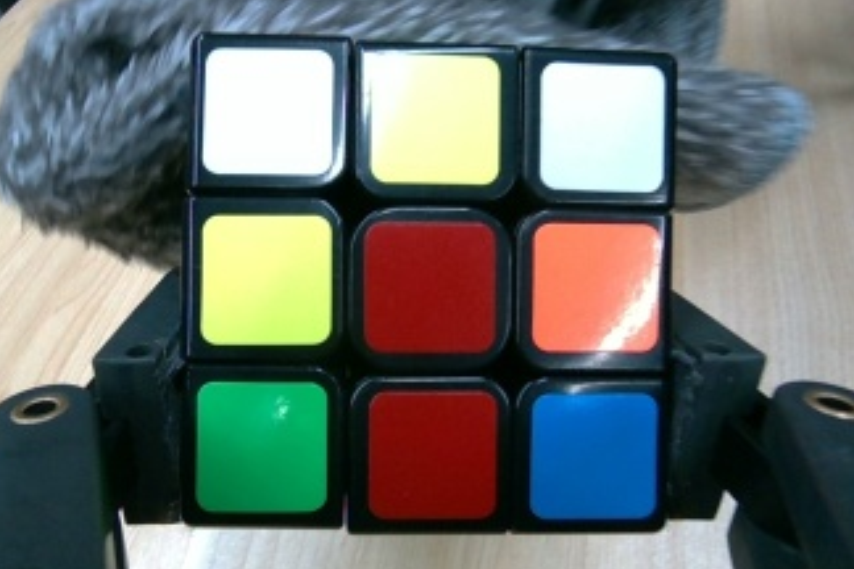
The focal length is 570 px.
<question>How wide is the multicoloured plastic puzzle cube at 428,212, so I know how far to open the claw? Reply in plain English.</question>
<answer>In reality, the multicoloured plastic puzzle cube at 428,212 is 6.4 cm wide.</answer>
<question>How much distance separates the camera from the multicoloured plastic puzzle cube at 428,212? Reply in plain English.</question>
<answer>The camera sees the multicoloured plastic puzzle cube at 428,212 at a depth of 7.4 cm.</answer>
